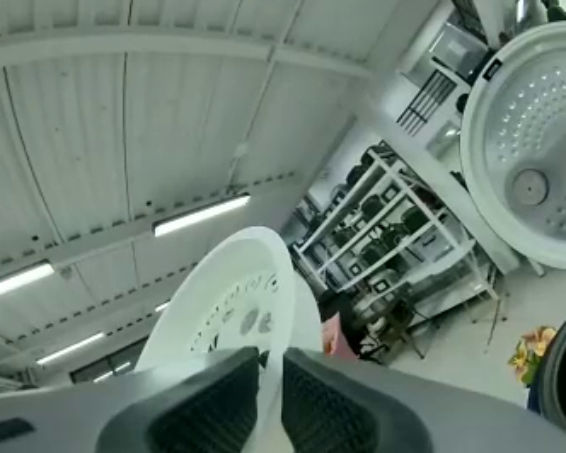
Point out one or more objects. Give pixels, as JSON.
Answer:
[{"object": "tray", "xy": [220, 310]}]

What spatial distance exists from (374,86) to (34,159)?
11.087ft

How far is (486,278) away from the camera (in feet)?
7.186

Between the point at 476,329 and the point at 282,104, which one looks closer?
the point at 476,329

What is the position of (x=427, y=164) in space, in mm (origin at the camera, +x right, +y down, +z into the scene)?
(1606, -688, 2636)

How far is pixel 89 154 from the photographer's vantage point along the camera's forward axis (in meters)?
1.601

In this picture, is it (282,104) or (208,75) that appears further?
(282,104)

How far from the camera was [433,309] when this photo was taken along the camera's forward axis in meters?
2.606

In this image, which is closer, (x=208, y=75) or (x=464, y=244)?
(x=208, y=75)

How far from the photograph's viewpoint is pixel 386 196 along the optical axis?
279.5 cm

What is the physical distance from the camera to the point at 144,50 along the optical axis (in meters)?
1.139

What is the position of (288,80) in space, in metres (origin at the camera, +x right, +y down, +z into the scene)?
(0.069, -1.425, 2.320)

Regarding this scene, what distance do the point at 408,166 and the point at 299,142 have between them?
1420 mm

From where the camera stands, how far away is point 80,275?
2555 millimetres

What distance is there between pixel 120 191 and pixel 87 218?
425 millimetres

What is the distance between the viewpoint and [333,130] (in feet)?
10.896

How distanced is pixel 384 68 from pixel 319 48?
94.1cm

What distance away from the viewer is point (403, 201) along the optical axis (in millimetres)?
2755
